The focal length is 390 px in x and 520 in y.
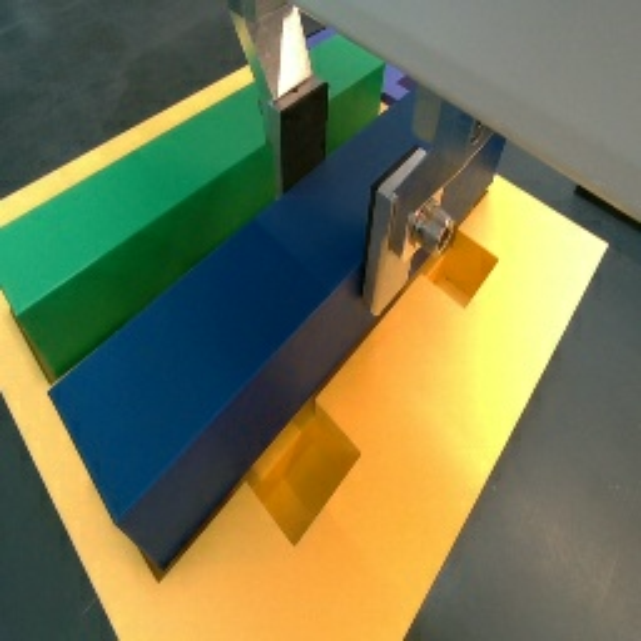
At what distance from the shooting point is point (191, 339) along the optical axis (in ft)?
0.359

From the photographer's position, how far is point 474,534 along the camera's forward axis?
0.176 meters

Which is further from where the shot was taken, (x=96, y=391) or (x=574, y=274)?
(x=574, y=274)

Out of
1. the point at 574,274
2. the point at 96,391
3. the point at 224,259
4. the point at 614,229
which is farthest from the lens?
the point at 614,229

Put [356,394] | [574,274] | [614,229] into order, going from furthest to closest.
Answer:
[614,229]
[574,274]
[356,394]

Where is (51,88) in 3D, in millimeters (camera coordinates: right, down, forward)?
(-189, -127, 280)

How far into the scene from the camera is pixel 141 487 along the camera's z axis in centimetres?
9.0

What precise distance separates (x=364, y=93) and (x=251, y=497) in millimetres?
173

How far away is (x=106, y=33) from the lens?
0.983 feet

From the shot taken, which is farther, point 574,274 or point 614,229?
point 614,229

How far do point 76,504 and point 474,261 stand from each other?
184 mm

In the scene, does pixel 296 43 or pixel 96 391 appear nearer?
pixel 96 391

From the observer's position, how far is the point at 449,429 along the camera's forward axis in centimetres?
14.0

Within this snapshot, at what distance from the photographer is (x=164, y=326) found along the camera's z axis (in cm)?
11.1

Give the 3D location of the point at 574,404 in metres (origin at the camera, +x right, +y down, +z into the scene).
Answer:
(0.141, 0.033, 0.209)

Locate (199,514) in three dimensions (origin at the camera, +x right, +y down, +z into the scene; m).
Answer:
(-0.034, 0.043, 0.116)

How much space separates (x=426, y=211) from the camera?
0.355 ft

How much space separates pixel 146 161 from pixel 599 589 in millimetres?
238

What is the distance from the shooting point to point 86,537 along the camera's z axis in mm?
121

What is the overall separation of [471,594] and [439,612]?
0.051ft

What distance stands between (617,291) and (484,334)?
155 mm

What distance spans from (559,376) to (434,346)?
109mm

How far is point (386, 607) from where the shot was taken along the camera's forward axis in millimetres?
112
